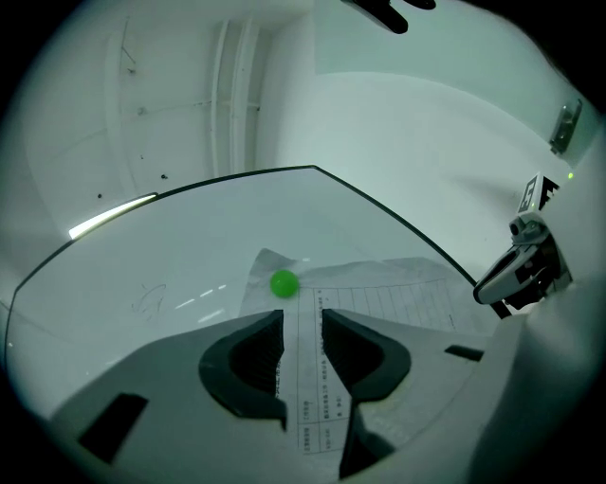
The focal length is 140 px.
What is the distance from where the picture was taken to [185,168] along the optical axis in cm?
144.9

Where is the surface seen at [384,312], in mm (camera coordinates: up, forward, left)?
(-77, 135, -89)

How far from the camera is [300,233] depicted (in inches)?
8.32

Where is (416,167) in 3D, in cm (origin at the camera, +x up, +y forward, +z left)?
(37.3, 55.1, -56.4)

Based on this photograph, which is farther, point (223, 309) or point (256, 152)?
point (256, 152)

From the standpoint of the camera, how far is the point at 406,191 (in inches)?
24.91

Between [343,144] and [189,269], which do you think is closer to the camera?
[189,269]

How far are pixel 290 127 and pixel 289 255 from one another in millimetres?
1511

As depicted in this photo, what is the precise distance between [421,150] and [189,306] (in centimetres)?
94.2

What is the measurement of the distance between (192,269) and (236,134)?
1.909 metres

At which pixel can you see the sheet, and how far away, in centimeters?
(397,295), 15.0 centimeters

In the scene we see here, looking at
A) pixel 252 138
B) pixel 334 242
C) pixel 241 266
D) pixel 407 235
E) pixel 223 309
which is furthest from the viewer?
pixel 252 138

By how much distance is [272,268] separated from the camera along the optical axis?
15.7 cm

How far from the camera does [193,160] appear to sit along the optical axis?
4.787ft

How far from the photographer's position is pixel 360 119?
0.681 m

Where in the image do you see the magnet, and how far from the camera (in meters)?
[284, 283], 0.145 meters

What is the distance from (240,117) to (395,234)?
6.422 ft

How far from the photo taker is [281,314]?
0.096 meters

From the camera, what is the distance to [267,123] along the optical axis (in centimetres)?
142.3
